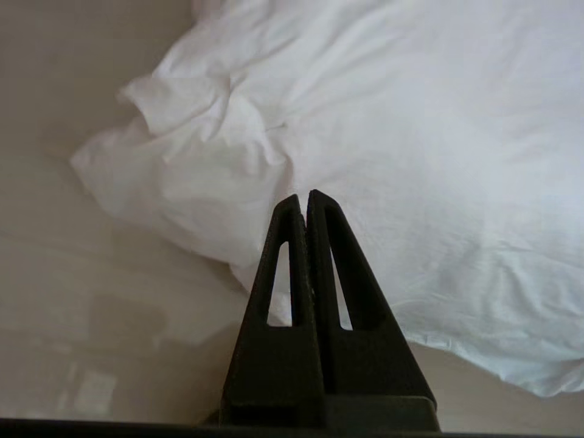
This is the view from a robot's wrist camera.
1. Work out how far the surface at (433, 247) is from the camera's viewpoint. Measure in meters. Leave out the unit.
0.605
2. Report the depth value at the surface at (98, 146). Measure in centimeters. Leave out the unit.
57.2
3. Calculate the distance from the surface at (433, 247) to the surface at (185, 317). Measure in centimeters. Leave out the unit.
58.3
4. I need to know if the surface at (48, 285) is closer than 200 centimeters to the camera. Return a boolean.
True
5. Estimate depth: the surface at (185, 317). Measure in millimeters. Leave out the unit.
912
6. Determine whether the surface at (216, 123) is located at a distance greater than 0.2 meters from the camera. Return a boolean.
True
